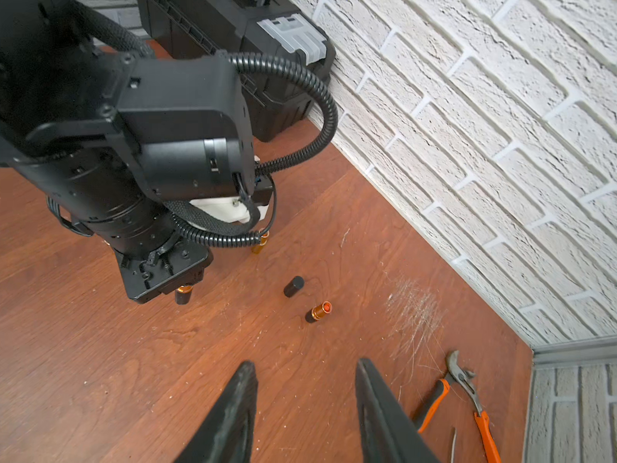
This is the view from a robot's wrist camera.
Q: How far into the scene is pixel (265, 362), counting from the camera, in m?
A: 0.384 meters
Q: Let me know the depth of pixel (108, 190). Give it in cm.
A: 14.7 centimeters
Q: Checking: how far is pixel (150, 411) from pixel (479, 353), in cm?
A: 60.1 centimeters
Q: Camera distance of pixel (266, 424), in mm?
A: 352 millimeters
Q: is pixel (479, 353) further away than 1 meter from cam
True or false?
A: false
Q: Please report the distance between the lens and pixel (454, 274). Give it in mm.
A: 625 millimeters
